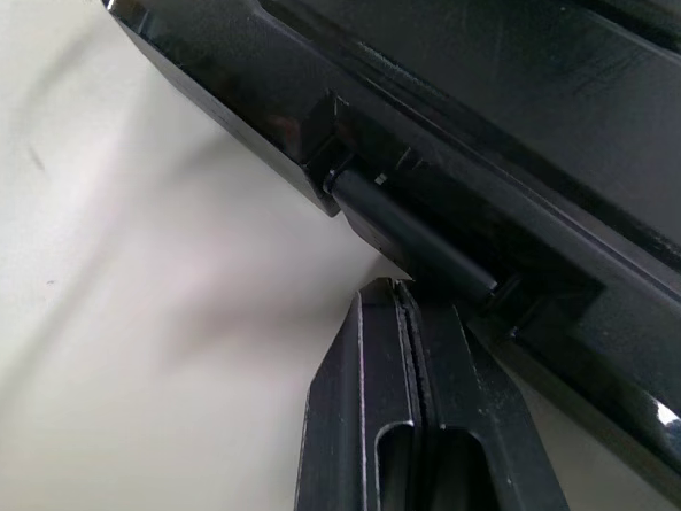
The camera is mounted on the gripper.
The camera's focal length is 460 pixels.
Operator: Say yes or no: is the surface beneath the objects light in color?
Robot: Yes, it's whitish.
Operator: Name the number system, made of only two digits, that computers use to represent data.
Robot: Binary
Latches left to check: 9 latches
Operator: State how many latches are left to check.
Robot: 9 latches
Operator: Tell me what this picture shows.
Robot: A black gripper reaches toward a bar-like part in a recess along the edge of a glossy black plastic object on a whitish surface.
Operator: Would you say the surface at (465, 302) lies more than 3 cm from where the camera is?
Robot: Yes
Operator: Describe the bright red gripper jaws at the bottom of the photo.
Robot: The gripper jaws are black, not red, and they taper toward their tips.
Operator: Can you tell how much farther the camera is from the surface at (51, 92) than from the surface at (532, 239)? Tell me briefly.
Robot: Close to 5.6 cm.
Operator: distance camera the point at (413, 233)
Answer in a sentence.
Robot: That's 7.3 cm.
